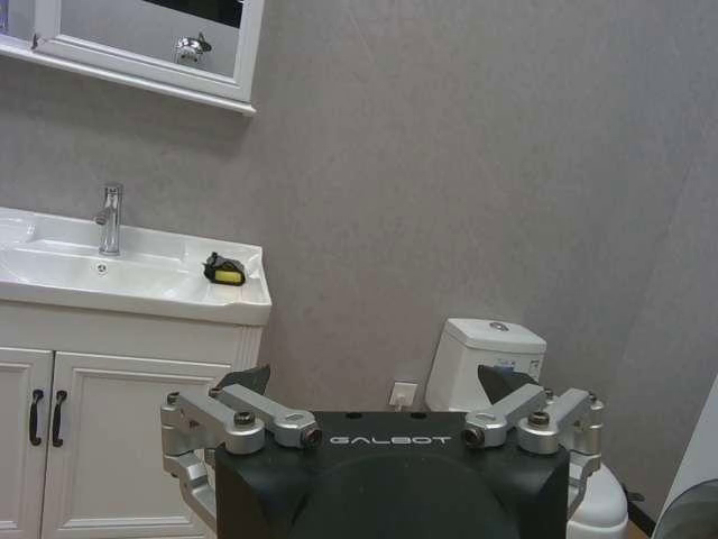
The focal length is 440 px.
How much is the width of the black towel in meters? Use a full sentence.
For the black towel, the width is 0.073 metres.

Which is nearer to us in this shot, the black towel or the white washbasin? Use a full sentence.
Comparing how far the black towel and the white washbasin are from the camera, the nearer is the white washbasin.

Give the true size of the black towel along its longest axis. Measure in meters. Use a full sentence.
End to end, the black towel spans about 0.116 metres.

